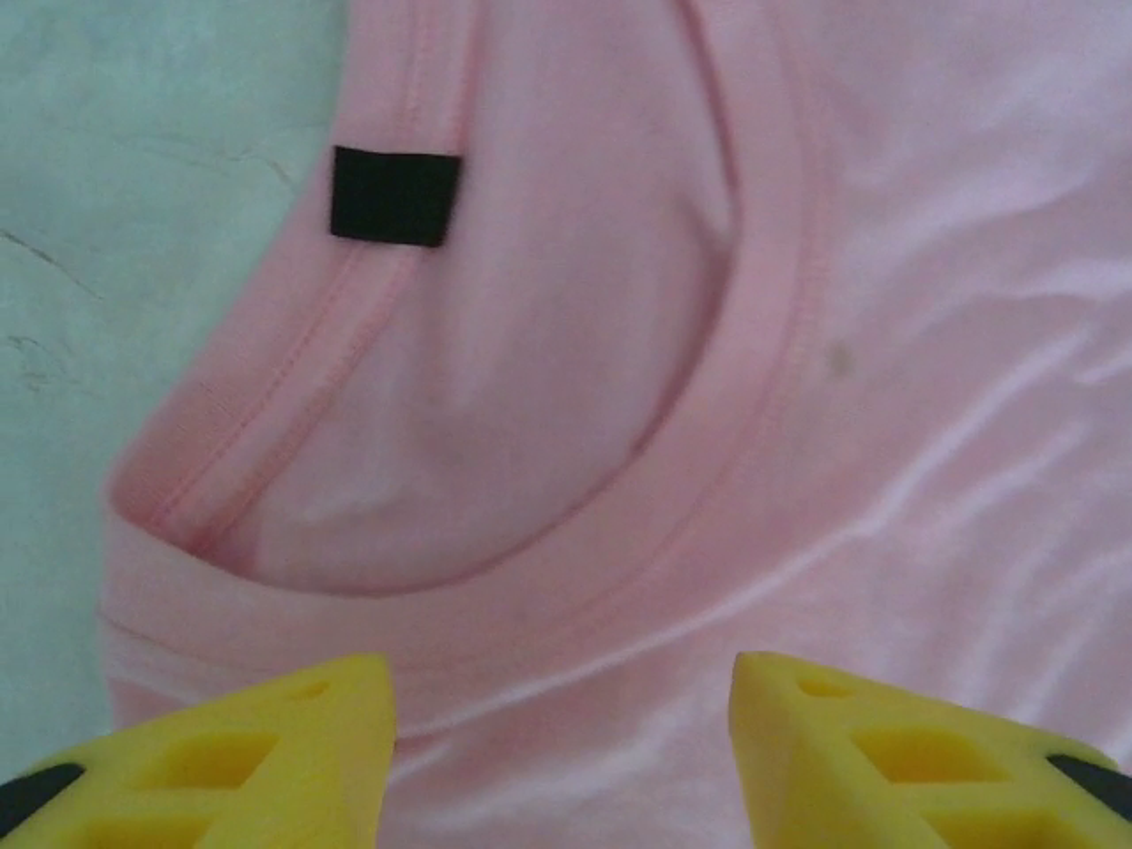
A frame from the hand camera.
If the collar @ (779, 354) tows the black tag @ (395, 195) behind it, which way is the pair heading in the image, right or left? right
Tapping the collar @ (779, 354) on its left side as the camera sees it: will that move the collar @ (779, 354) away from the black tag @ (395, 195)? yes
